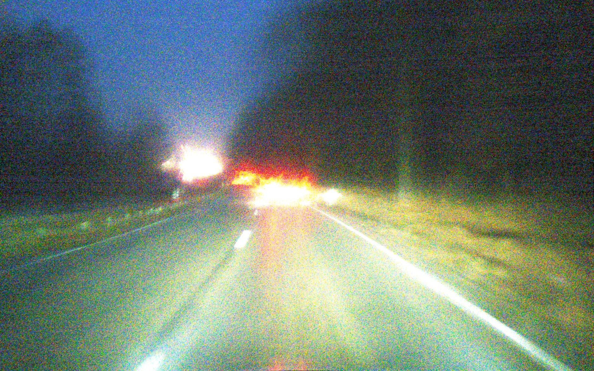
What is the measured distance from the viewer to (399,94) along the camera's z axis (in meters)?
23.9

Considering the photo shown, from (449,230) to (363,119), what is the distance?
21152 mm

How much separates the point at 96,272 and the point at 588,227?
11727 millimetres

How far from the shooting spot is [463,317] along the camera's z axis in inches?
240

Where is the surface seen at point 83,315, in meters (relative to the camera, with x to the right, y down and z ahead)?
(-2.60, 1.51, 5.96)

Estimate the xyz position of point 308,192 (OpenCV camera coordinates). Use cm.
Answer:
(40, 54, 2789)

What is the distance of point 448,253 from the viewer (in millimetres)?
9766

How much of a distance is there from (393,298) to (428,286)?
3.69 feet

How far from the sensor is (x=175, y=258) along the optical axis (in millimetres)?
10453

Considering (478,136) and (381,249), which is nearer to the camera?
(381,249)

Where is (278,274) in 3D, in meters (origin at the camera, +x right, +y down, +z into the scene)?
(-0.40, 1.51, 8.63)

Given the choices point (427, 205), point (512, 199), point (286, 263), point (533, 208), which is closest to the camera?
point (286, 263)

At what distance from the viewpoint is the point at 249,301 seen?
6783mm

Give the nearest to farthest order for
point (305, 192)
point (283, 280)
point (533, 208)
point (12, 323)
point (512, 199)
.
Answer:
point (12, 323), point (283, 280), point (533, 208), point (512, 199), point (305, 192)

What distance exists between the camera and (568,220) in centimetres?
1282

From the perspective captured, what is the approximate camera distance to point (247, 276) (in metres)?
8.55

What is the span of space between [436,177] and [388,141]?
3338 millimetres

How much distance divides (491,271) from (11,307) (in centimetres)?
677

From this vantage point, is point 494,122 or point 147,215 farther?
point 147,215

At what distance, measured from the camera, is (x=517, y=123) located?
16.1 meters

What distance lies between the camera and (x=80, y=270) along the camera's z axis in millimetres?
8880

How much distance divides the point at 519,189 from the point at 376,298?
10.2 meters

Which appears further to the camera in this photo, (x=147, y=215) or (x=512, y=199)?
(x=147, y=215)
